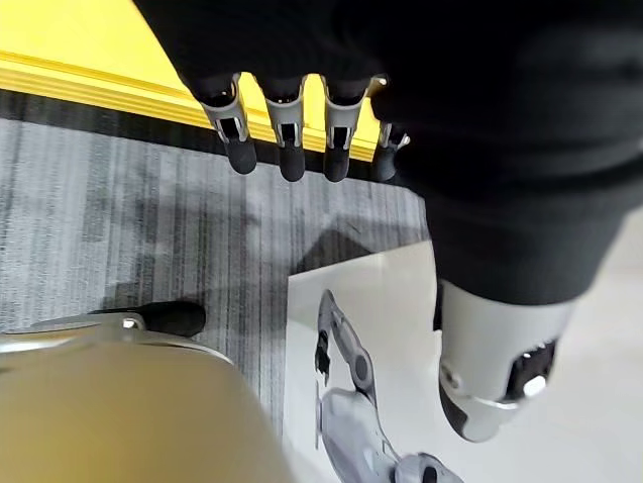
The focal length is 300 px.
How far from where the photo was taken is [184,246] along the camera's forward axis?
1.759 ft

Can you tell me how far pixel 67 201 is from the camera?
483 millimetres

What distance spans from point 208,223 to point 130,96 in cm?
23.2

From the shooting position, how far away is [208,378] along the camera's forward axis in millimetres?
154

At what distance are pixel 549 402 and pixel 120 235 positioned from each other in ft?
1.888

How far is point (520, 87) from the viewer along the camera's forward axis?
0.043 m

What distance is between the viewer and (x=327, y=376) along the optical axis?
0.403 m

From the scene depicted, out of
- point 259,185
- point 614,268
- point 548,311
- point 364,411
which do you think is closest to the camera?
point 548,311

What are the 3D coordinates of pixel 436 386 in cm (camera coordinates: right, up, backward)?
(9.3, -11.7, -23.6)

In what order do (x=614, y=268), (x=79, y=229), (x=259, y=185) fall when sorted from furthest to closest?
(x=259, y=185), (x=79, y=229), (x=614, y=268)

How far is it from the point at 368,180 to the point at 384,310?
47.3 centimetres

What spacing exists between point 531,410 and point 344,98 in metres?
0.203

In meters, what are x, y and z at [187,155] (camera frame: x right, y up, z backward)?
(-0.247, 0.159, -0.570)

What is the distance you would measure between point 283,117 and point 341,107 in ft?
0.091

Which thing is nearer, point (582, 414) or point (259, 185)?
point (582, 414)

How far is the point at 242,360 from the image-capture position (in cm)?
53.5

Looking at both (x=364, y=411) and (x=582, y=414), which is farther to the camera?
(x=364, y=411)

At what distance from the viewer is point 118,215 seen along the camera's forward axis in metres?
0.505

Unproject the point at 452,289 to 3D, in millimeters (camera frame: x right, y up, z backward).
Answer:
(32, -12, -71)

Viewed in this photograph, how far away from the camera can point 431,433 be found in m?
0.234

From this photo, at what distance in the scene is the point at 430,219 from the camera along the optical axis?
6.8cm

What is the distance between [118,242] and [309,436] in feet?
1.398

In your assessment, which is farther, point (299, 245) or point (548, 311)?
point (299, 245)
